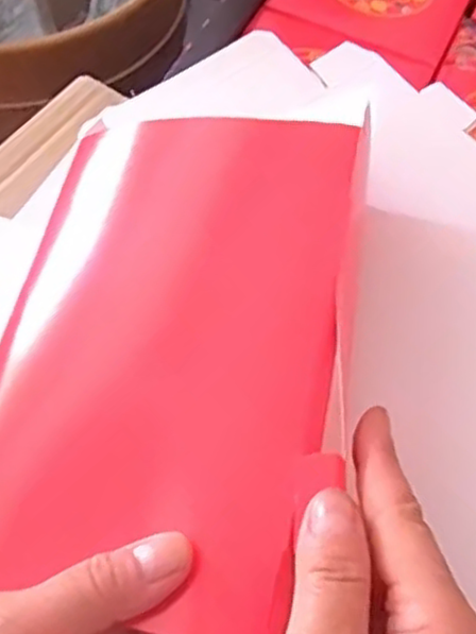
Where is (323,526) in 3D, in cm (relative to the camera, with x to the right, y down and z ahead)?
(2.5, 6.1, 21.6)

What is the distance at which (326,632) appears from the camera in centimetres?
19.2

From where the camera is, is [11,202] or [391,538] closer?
[391,538]

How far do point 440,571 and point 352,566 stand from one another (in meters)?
0.026

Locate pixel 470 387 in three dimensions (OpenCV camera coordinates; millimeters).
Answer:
(104, 32, 336)

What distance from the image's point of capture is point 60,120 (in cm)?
39.8

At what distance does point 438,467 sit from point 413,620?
138 millimetres

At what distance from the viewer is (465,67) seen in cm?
51.4

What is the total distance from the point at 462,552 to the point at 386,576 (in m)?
0.118

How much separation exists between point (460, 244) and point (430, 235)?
14 mm

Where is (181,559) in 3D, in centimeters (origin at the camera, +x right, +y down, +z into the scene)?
(-1.7, 7.3, 22.1)

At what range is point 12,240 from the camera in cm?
35.3

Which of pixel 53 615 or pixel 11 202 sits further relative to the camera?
pixel 11 202

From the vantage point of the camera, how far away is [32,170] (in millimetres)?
384

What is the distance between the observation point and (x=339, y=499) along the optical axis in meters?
0.221

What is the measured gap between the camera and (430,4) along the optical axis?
543 mm

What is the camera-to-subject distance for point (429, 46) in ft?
1.708

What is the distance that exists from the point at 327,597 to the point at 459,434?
0.155 metres

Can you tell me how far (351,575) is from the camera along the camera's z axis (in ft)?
0.662

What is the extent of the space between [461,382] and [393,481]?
0.122 meters
